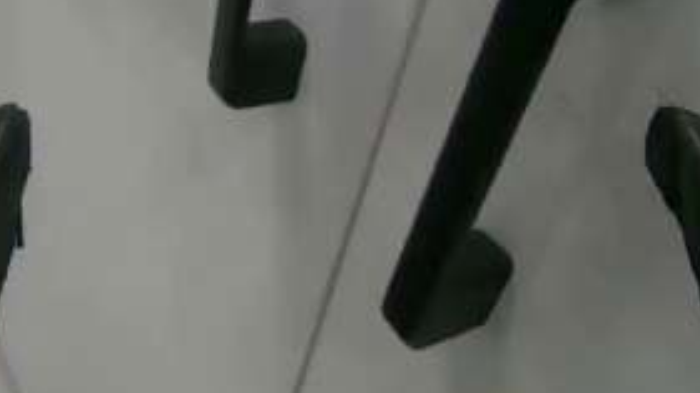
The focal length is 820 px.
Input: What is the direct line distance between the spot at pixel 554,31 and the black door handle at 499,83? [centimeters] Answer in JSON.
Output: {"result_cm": 1.2}
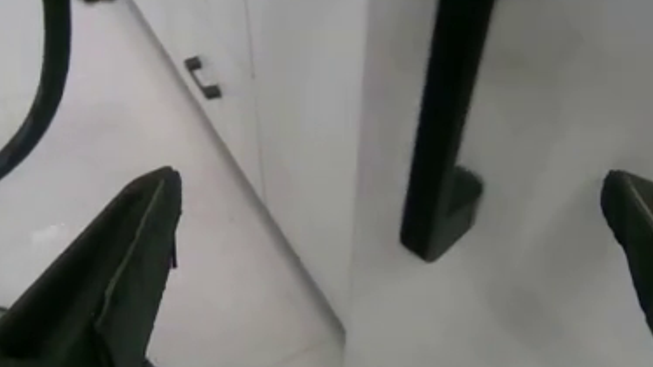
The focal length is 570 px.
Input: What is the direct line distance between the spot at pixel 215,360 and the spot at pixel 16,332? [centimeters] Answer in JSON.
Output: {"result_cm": 74.3}
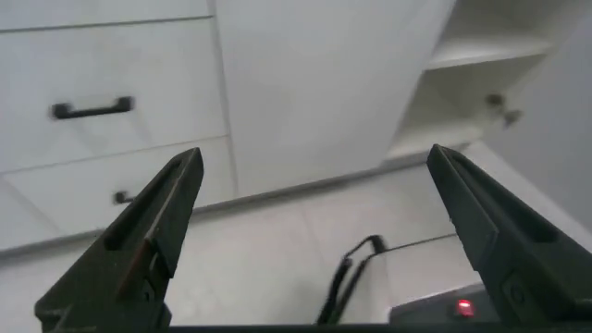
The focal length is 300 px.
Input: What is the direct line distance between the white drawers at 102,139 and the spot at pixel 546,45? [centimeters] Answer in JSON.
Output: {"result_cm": 97.3}
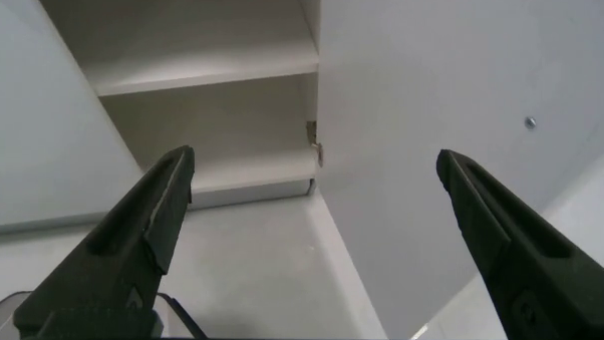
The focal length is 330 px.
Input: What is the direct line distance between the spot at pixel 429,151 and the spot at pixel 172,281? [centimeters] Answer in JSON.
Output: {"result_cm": 63.3}
